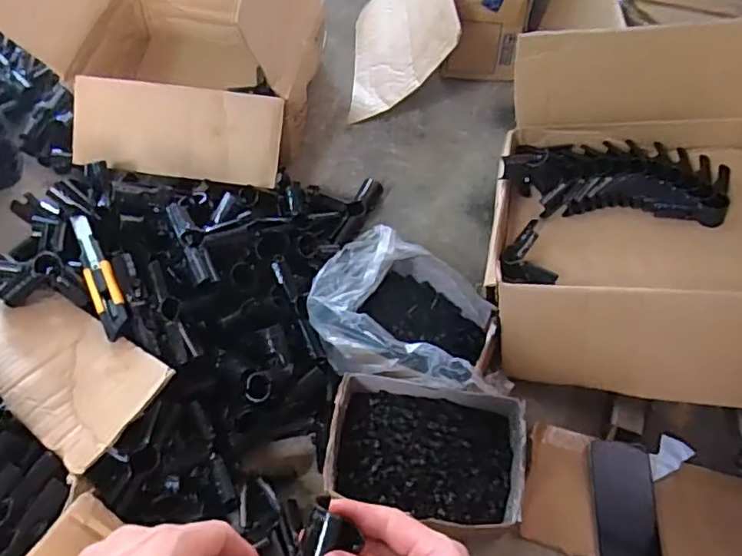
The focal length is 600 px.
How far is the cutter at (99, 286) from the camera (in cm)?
73.2
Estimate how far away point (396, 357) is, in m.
0.697
